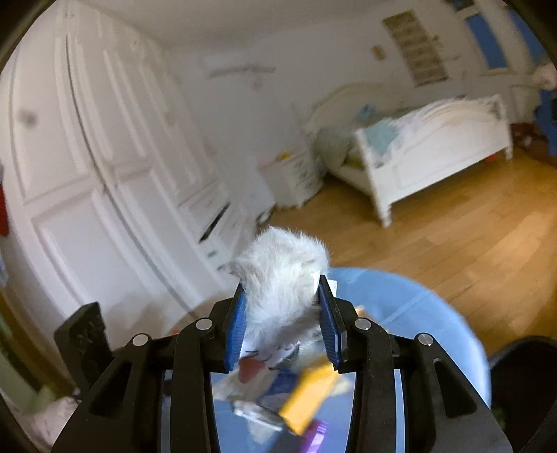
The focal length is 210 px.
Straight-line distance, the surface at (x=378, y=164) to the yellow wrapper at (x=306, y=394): 137.4 cm.
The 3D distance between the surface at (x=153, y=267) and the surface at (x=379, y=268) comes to 115.1 cm.
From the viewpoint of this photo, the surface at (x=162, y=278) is 77.6 cm away.
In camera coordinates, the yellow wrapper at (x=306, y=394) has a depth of 19.9 cm.
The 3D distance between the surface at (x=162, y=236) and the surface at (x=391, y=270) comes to 118.5 cm.
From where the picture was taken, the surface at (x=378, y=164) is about 125.4 cm away.
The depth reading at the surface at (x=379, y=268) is 114.2 cm.
